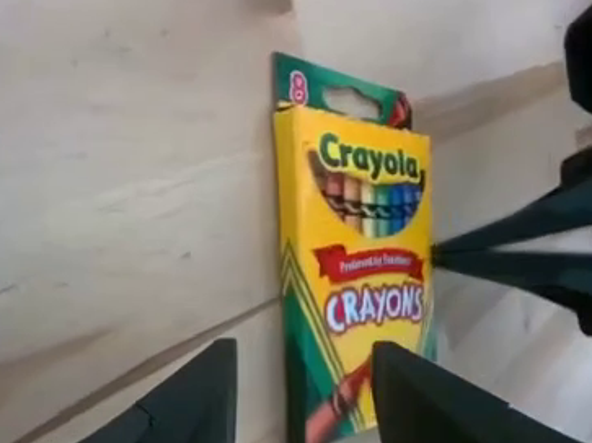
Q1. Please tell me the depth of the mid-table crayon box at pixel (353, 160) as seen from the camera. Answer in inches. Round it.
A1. 6 inches

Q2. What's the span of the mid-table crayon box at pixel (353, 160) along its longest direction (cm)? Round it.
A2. 12 centimetres

